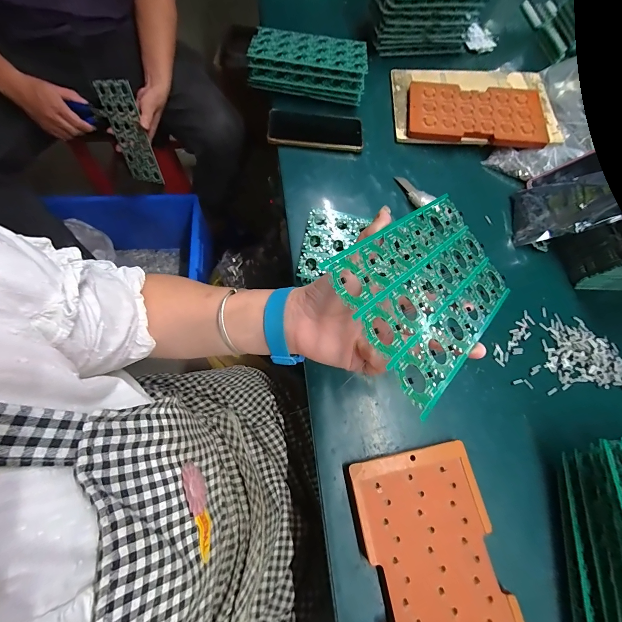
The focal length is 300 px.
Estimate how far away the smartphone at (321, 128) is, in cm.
53.4
